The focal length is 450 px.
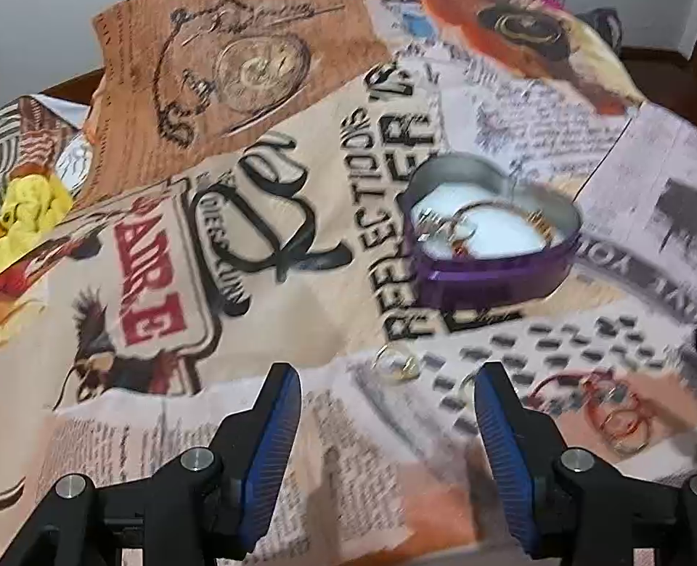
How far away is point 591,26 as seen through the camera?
48.84 inches

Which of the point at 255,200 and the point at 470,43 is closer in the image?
the point at 255,200

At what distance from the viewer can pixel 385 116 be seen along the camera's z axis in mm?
312

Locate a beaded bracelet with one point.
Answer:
(503, 215)

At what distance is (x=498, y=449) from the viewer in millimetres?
90

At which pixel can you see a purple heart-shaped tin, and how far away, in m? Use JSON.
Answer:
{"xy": [490, 273], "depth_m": 0.203}

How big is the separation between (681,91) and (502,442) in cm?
220.0

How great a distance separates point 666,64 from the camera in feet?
5.304

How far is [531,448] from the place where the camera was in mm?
81

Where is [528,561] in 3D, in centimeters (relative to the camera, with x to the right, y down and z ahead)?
(6.1, 10.0, 12.7)

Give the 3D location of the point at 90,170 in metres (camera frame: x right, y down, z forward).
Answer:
(-0.342, -0.141, 0.503)

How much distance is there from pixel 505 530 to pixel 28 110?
41.02 inches

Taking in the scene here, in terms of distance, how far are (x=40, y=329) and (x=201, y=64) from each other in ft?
1.320

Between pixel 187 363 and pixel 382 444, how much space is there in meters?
0.118

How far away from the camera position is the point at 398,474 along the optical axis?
162 mm

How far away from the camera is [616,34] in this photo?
121.8 cm

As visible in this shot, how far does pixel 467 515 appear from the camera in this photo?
0.474 feet

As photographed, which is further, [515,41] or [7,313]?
[515,41]

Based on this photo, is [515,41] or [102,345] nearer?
[102,345]

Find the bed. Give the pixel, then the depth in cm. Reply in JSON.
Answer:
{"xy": [256, 200], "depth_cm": 30.6}
